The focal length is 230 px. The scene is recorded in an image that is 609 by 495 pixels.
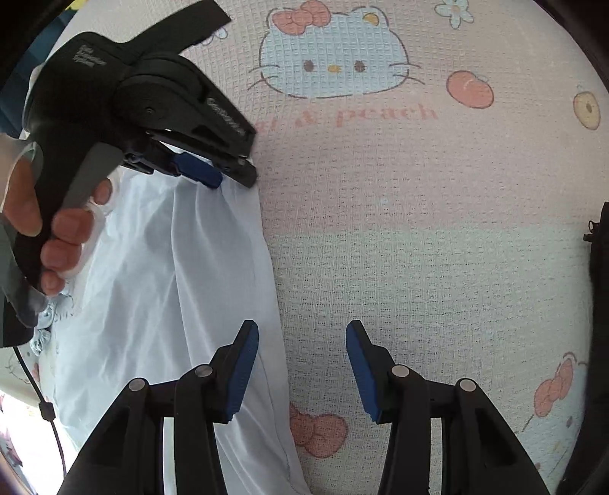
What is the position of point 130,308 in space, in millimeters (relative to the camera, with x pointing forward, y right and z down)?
(172, -161, 42)

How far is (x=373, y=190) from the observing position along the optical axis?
6.92 inches

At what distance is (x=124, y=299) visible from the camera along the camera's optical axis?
6.80 inches

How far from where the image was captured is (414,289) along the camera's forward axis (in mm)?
146

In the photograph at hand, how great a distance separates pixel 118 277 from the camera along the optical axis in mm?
177

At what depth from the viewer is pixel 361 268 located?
0.525 feet

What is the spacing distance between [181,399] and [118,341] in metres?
0.174

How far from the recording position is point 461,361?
0.123 metres

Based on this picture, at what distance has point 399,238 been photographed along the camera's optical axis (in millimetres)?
160

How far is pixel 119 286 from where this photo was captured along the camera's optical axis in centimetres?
17.5

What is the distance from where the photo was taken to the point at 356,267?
161mm

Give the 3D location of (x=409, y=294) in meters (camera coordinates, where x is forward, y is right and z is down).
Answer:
(0.146, 0.070, 0.022)

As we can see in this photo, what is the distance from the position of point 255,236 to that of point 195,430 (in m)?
0.149

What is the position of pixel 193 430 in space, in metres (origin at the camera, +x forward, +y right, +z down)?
(0.047, -0.030, 0.046)
